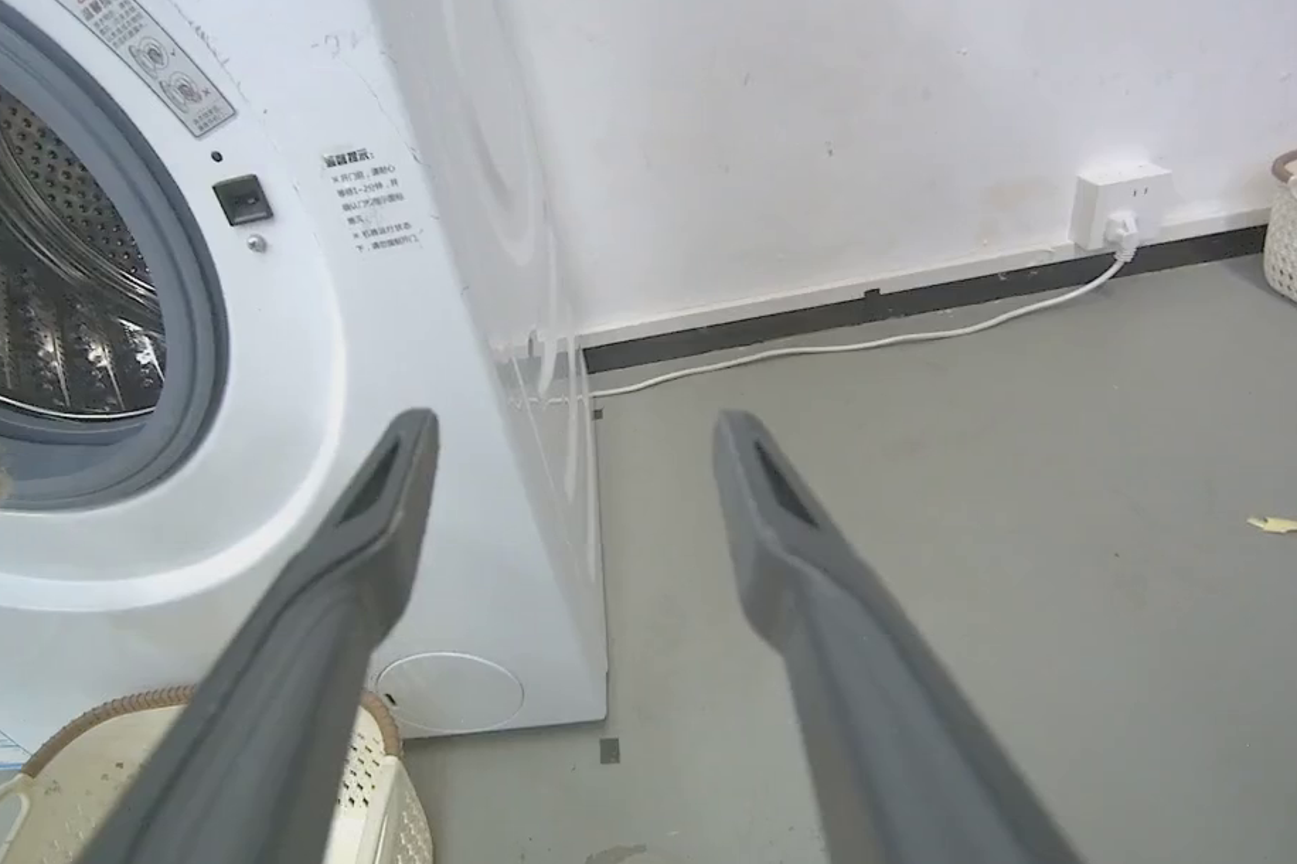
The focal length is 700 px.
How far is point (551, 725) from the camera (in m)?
0.56
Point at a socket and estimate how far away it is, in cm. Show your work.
Position in the image: (1134, 186)
Endpoints: (1072, 211), (1173, 199)
Span in pixels = √((1173 − 1072)² + (211 − 199)²) = 102 px
Physical span ≈ 11.6 cm
Depth = focal length × physical span ÷ span in pixels = 700 × 11.6 ÷ 102 = 79.6 cm
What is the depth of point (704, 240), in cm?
88.6
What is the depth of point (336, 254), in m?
0.33
